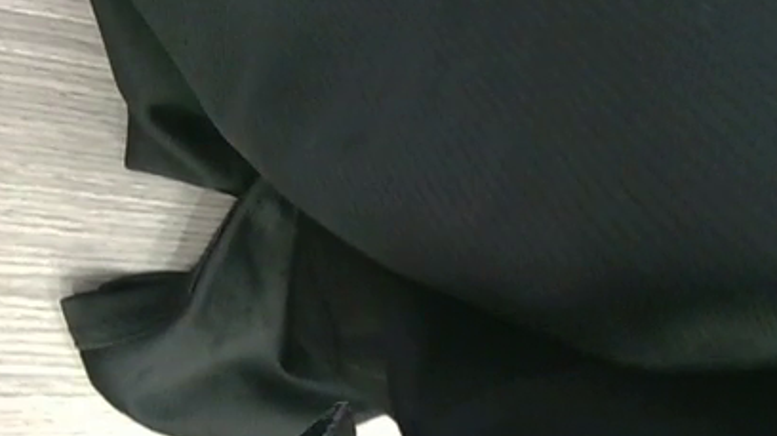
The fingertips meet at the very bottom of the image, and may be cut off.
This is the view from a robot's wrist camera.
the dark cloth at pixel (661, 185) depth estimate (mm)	95
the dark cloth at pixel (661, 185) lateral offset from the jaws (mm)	right by 25
